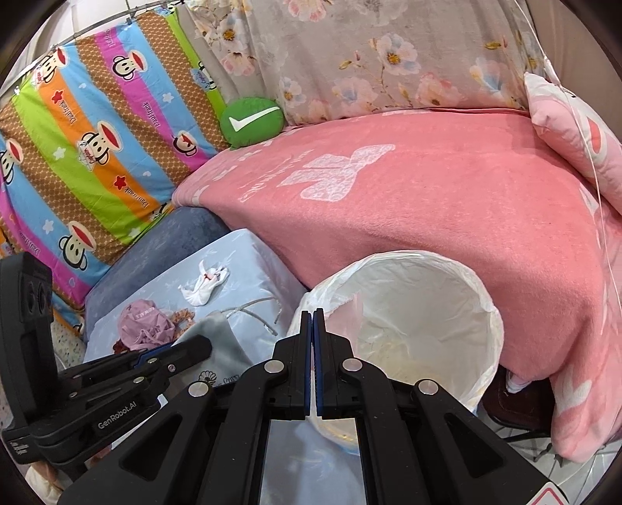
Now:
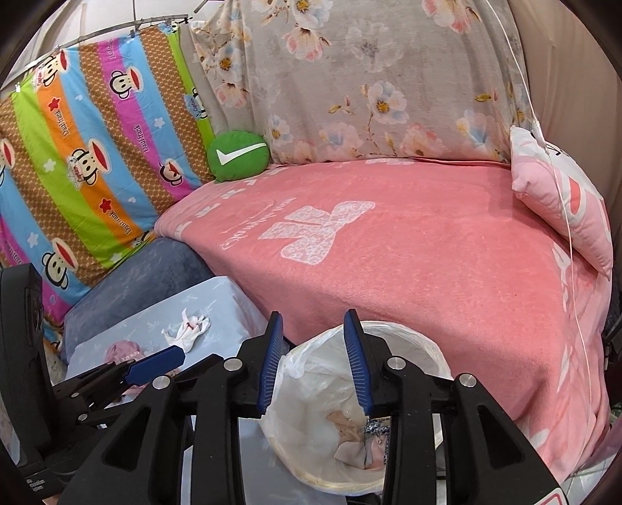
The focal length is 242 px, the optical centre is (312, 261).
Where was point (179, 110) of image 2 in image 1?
[187, 83]
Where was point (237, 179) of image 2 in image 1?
[252, 143]
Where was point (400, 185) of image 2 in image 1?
[419, 129]
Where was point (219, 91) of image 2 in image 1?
[226, 61]
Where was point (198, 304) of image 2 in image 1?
[217, 257]
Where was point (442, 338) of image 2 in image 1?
[480, 265]
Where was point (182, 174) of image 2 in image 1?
[196, 144]
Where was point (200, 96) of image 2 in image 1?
[206, 68]
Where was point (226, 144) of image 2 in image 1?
[239, 111]
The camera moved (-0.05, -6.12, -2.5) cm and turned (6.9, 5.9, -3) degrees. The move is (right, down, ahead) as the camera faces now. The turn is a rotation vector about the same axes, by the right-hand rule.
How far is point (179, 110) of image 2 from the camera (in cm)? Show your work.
In image 1: (187, 83)
Lens distortion: too large to triangulate
Depth ≈ 93.4 cm
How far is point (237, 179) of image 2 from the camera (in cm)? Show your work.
In image 1: (252, 143)
Lens distortion: too large to triangulate
Depth ≈ 121.3 cm
